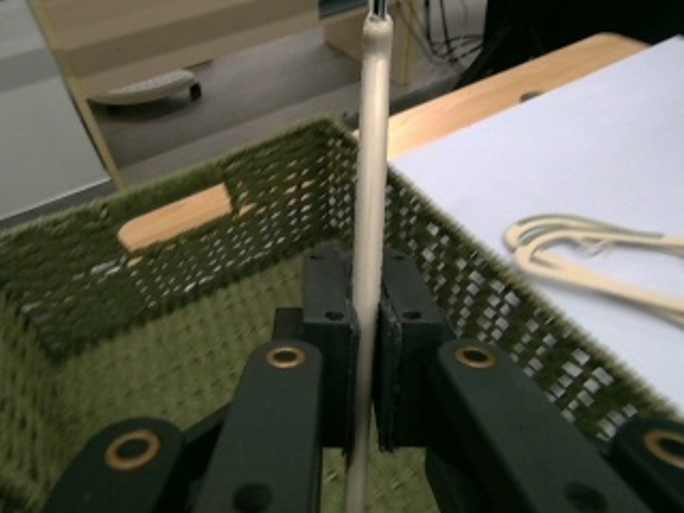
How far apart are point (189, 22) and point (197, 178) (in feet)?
3.873

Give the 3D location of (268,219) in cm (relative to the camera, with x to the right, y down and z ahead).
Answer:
(-6.0, -3.0, 36.9)

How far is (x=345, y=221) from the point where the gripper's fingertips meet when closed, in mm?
271

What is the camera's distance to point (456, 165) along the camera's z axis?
49.6 centimetres

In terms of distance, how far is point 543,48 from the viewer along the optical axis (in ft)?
5.018

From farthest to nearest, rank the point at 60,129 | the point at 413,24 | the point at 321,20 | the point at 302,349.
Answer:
1. the point at 413,24
2. the point at 321,20
3. the point at 60,129
4. the point at 302,349

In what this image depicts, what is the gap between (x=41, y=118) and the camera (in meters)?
1.142

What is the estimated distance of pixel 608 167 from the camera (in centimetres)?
49.1

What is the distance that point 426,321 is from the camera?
0.079 metres

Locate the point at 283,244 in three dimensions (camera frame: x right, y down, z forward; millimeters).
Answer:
(-51, -10, 398)

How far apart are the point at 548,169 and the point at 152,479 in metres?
0.508

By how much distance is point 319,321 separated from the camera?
0.256 feet

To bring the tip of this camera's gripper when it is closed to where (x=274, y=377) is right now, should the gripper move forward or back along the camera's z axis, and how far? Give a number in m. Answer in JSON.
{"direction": "back", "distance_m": 0.048}

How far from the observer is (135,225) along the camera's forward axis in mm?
452

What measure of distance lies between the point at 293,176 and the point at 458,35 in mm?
1896

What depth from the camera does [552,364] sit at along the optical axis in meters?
0.239

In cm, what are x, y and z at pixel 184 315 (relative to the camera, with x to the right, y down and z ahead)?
(-12.5, 4.7, 35.7)

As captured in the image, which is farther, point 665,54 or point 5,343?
point 665,54

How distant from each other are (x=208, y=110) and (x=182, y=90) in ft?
0.407

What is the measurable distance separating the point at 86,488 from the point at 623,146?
58.7 cm

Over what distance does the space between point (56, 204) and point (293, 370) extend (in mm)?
1495

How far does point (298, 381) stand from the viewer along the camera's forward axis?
6.5cm

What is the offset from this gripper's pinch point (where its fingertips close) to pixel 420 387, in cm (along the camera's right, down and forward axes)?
(1.2, 1.6, -3.2)

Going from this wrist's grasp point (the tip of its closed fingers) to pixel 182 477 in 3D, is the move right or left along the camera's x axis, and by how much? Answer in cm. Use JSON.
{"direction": "left", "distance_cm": 2.1}

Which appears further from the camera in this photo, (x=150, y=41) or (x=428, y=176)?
(x=150, y=41)

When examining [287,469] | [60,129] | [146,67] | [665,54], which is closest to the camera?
[287,469]

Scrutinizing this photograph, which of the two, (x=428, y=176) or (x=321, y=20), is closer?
(x=428, y=176)
